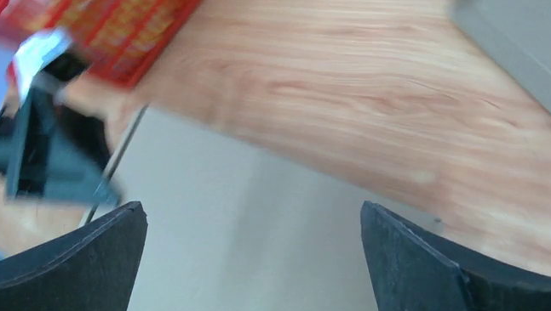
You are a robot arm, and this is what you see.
**Question:** Estimate the real-world distance between point (496,268) and point (421,95).
A: 0.333 m
B: 0.597 m
**Answer:** A

**Question:** Depth of point (170,25) from the viewer?
A: 1.110 m
B: 0.522 m
C: 0.245 m
D: 0.115 m
**Answer:** B

**Question:** At what distance from the camera does point (169,201) appear?
A: 0.106 m
B: 0.175 m
C: 0.478 m
D: 0.289 m
**Answer:** D

**Question:** How far off is point (496,268) from whoever took this picture?
A: 0.136 m
B: 0.083 m
**Answer:** B

**Question:** Which of point (421,95) and point (115,189) is the camera farther from?
A: point (421,95)
B: point (115,189)
**Answer:** A

